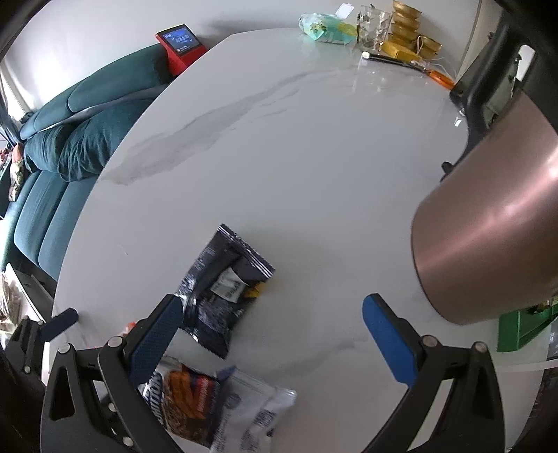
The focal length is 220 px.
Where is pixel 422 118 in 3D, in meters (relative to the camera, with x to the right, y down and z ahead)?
(0.242, -0.185, 0.247)

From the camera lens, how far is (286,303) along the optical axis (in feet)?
0.501

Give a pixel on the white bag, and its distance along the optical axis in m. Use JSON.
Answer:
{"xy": [227, 408], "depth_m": 0.102}

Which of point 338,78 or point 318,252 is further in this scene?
point 338,78

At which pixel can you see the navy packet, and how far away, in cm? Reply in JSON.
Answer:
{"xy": [223, 289], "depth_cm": 14.0}

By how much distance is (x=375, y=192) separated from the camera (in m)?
0.189

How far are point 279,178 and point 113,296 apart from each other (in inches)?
7.70

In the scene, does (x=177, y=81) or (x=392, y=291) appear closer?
(x=392, y=291)

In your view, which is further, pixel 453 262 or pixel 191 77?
pixel 191 77

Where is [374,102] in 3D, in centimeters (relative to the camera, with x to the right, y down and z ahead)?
(15.4, -19.9, 25.4)

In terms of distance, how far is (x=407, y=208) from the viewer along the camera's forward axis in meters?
0.182

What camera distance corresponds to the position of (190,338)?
0.468 feet

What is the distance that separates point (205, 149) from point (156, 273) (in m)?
0.140

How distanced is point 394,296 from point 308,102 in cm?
25.2

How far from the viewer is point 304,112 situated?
23.8 cm

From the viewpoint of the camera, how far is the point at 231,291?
0.143 m

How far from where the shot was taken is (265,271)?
14.1 centimetres

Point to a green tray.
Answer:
(519, 324)

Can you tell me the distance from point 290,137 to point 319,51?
340mm

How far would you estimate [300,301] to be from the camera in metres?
0.153
